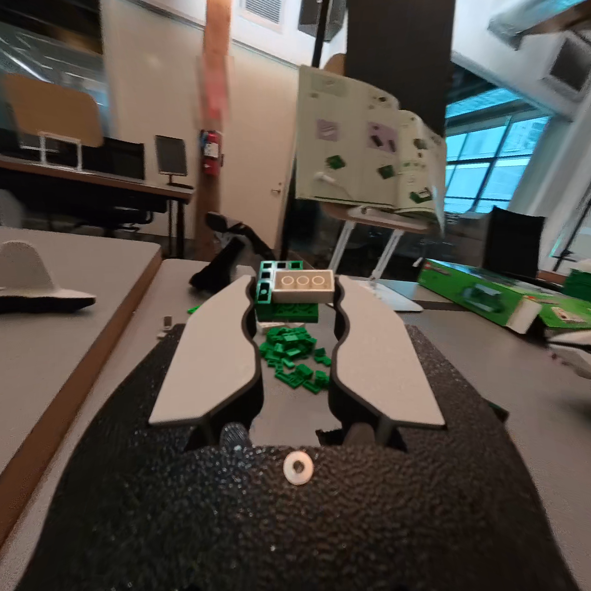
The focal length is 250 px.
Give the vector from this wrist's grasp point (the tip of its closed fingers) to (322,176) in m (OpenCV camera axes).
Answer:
(0.039, -0.165, 0.218)

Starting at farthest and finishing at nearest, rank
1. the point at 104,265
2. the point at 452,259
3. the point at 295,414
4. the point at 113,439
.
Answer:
the point at 452,259, the point at 104,265, the point at 295,414, the point at 113,439

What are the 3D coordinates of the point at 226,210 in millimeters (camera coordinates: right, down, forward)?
(-1001, -1228, 3590)

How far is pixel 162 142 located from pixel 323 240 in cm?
228.8

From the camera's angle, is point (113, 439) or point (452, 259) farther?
point (452, 259)

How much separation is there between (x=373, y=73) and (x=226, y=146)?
3.450 meters

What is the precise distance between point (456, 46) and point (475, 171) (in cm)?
280.4

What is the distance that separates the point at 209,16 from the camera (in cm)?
179.7

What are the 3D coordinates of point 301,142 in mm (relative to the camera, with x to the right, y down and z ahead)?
(8, -218, 353)

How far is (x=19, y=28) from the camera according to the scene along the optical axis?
8.001 feet

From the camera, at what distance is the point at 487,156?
14.275 ft

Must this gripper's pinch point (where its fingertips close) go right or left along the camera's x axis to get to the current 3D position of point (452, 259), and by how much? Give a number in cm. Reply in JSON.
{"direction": "right", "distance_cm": 236.8}

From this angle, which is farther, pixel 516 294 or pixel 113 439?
pixel 516 294

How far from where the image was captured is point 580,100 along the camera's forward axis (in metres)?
3.036

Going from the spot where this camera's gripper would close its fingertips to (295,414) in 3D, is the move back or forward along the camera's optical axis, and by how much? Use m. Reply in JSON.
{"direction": "forward", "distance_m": 0.060}

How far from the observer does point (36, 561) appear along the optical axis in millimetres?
41

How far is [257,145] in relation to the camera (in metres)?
3.383

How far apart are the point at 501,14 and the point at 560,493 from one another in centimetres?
382.4

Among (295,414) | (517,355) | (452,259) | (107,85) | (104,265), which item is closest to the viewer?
(295,414)

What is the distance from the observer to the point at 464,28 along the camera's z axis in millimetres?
2321

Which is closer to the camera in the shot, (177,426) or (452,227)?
(177,426)

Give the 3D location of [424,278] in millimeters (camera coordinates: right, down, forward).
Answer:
(368, -48, 708)

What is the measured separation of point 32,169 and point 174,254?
1.663 m

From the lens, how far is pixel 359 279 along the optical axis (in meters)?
0.649

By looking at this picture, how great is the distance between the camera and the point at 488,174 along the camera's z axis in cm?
430.1

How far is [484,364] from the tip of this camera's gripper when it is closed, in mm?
351

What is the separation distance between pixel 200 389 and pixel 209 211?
2451 mm
